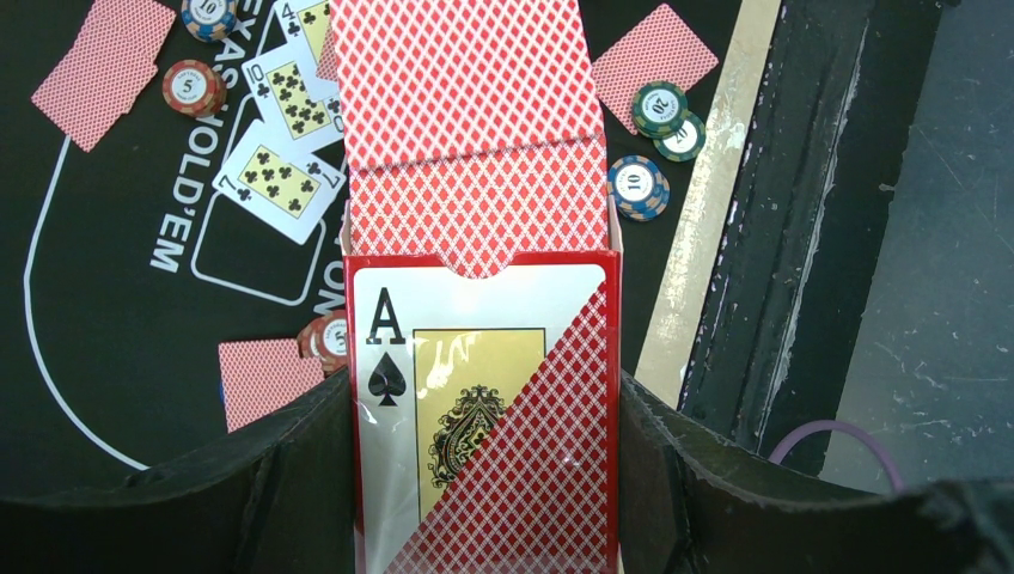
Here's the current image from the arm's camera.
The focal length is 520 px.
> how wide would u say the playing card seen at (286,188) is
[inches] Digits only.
2
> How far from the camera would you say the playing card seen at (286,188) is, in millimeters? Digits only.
392
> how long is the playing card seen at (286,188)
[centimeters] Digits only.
9
